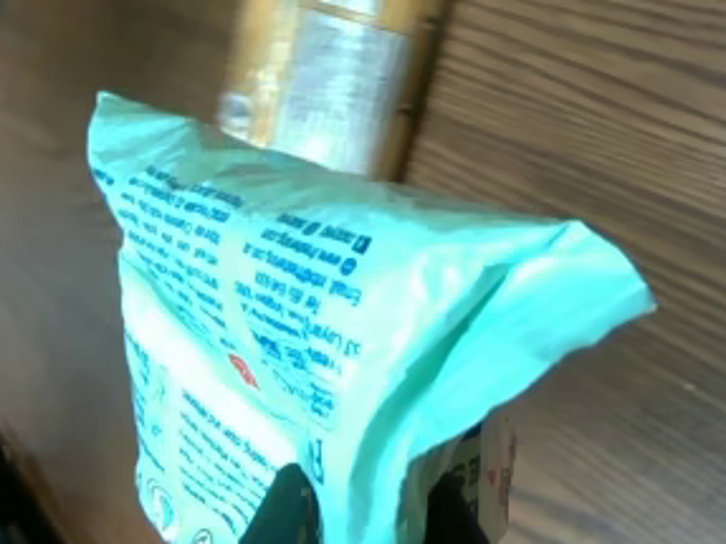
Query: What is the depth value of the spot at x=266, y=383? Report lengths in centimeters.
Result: 9.9 centimeters
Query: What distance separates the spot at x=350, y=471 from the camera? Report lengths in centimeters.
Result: 8.1 centimeters
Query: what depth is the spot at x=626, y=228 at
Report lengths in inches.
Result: 8.8 inches
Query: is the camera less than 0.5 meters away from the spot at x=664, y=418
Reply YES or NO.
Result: YES
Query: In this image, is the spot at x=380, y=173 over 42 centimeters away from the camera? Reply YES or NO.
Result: NO
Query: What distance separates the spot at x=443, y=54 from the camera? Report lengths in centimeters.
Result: 26.8 centimeters
